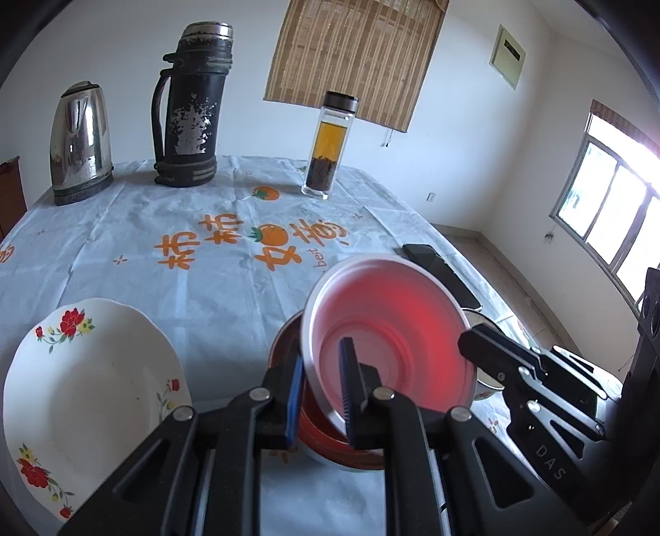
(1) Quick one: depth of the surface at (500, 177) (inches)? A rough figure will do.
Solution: 95 in
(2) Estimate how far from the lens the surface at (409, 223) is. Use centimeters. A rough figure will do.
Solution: 52 cm
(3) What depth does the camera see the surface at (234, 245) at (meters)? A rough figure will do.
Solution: 0.31 m
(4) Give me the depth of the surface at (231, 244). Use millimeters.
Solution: 313 mm
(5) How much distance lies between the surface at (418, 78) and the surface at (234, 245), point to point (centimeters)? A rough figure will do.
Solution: 216 cm
